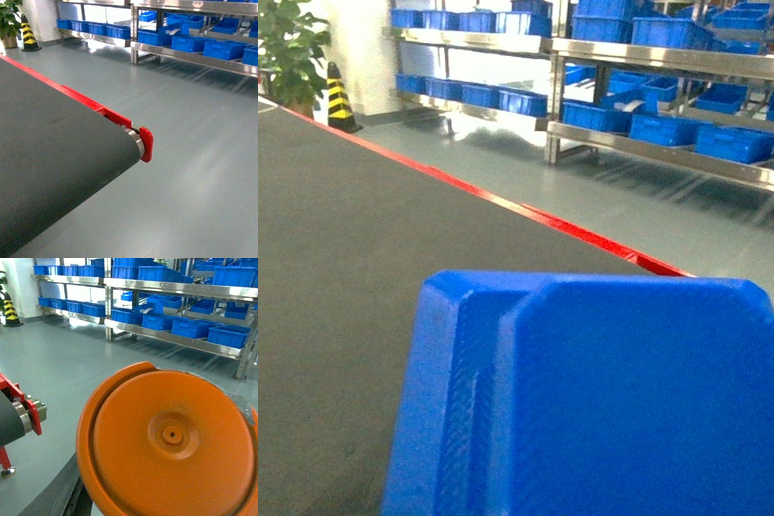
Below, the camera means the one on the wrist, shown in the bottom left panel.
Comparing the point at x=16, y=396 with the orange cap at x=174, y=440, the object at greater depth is the point at x=16, y=396.
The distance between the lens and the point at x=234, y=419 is 7.1 centimetres.
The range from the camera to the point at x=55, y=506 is 6.2 centimetres.
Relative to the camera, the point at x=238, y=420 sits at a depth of 7.1 centimetres.
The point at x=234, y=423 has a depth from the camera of 7.1 centimetres.
